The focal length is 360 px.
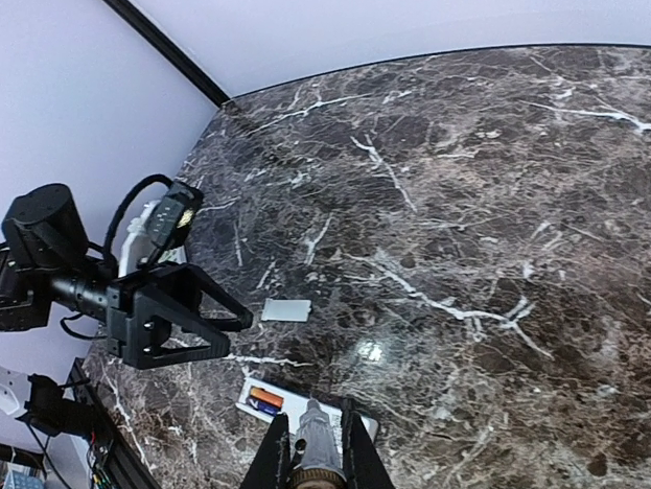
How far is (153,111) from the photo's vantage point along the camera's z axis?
722 millimetres

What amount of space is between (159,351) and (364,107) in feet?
1.376

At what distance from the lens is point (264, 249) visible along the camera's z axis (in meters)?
0.460

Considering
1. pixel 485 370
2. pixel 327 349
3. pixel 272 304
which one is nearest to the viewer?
pixel 485 370

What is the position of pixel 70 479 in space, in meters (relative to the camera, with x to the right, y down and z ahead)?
(-0.482, 0.448, 0.457)

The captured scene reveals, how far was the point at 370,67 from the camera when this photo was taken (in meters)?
0.541

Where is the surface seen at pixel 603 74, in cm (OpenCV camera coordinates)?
(32.7, -19.8, 30.0)

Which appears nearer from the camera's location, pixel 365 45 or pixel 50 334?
pixel 365 45

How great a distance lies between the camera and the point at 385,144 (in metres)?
0.434

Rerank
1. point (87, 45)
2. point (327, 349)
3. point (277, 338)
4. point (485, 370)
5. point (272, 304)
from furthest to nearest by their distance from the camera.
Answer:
point (87, 45), point (272, 304), point (277, 338), point (327, 349), point (485, 370)

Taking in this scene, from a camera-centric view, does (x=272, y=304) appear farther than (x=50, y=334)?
No

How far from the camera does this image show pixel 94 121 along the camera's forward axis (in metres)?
0.621

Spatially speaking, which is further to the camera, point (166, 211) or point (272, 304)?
point (272, 304)

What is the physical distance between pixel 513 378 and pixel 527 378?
11mm

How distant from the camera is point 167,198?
25.8cm

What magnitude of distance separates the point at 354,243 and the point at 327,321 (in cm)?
8.8

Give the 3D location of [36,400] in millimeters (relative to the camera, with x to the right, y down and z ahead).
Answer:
(-437, 238, 382)

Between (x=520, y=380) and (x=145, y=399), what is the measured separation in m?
0.481

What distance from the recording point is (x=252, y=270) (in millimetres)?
452

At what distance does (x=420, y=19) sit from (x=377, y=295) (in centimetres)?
41.1

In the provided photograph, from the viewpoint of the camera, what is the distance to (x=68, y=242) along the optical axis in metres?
0.245

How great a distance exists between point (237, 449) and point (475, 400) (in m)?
0.247

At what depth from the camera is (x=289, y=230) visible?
45.0 centimetres
